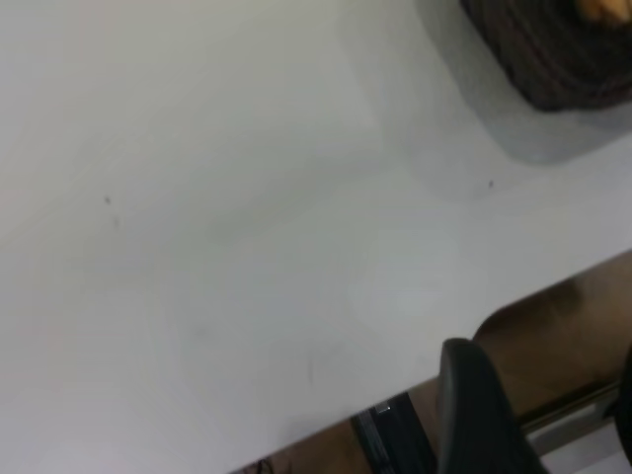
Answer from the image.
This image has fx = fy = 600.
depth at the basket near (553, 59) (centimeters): 37.8
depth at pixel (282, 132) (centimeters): 48.9
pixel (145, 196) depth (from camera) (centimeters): 48.7
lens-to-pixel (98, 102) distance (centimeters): 50.7
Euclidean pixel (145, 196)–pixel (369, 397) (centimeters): 23.6
